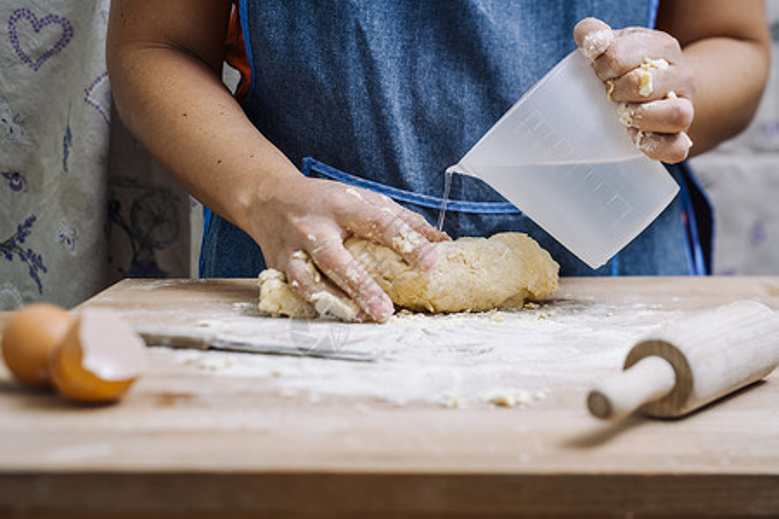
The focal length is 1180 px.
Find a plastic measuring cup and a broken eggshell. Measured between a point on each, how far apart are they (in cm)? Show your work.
Plastic measuring cup: pixel (572, 165), depth ≈ 88.6 cm
Broken eggshell: pixel (97, 358), depth ≈ 65.4 cm
Offset in the image plane ≈ 32.3 cm
Depth offset = 88.6 − 65.4 = 23.2 cm
Distance = √(offset in the image plane² + depth offset²) = √(32.3² + 23.2²) = 39.8 cm
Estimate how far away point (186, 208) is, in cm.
121.0
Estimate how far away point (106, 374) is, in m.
0.657
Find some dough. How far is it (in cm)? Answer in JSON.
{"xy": [440, 284], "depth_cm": 90.4}
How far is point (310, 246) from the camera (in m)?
0.867
